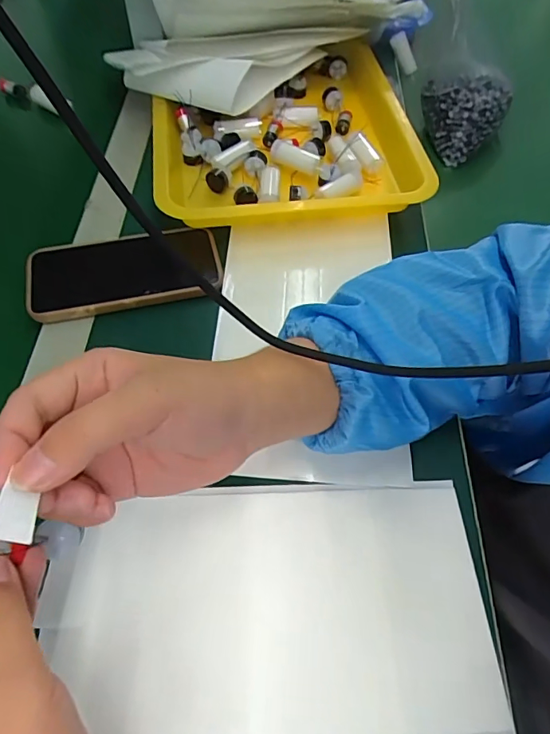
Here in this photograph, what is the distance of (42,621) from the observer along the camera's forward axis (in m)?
0.278

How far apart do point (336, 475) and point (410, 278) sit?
5.67 inches

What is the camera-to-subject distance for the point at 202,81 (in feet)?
1.616

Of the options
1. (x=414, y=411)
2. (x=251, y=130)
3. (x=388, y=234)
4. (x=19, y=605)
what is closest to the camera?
(x=19, y=605)

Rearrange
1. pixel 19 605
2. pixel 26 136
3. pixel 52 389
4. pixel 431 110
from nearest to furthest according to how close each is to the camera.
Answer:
pixel 19 605 → pixel 52 389 → pixel 26 136 → pixel 431 110

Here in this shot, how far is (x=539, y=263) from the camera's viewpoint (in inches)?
11.78

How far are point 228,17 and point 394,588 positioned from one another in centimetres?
56.7

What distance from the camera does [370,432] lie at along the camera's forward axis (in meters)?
0.286

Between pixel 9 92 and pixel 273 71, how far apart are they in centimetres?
33.1

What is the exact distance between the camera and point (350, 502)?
32.3 centimetres

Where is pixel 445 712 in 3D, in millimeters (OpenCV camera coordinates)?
(94, 191, 264)

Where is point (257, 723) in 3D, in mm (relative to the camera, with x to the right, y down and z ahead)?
(-9, 194, 261)

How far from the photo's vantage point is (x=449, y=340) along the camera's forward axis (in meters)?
0.306

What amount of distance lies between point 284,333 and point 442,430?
0.136 m

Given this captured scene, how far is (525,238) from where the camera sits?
1.072 feet

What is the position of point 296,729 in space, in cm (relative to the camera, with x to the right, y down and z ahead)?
(1.2, 19.6, 25.9)

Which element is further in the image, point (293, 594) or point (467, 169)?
point (467, 169)

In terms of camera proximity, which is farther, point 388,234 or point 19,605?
point 388,234

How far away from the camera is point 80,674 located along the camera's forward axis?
267 millimetres

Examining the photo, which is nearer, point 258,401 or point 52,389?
point 52,389

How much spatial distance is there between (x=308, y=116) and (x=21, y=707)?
0.548m

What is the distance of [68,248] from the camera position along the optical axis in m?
0.426

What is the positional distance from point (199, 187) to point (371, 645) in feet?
1.369
